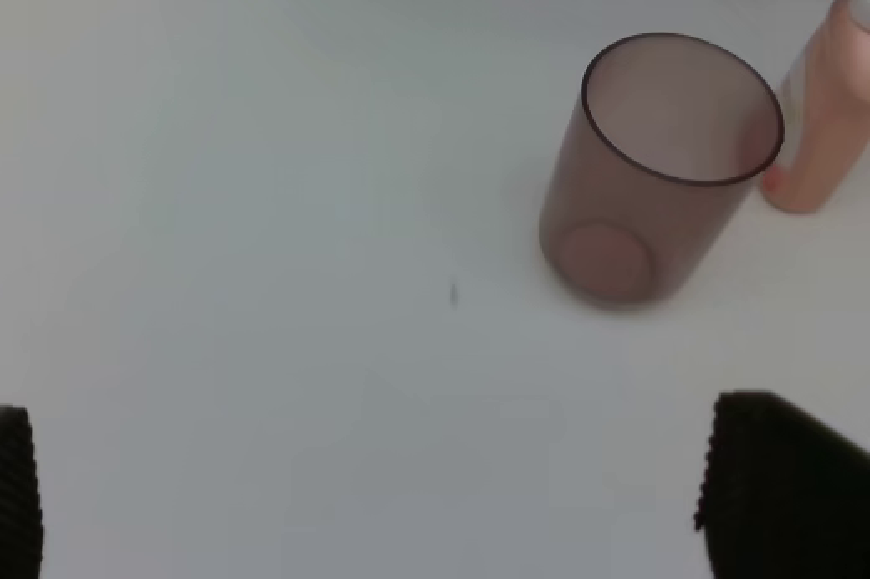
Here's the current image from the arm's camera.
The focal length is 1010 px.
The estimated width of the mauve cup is 6.8 cm.
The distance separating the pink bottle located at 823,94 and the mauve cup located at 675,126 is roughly 6.9 cm.
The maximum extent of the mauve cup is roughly 11.3 cm.
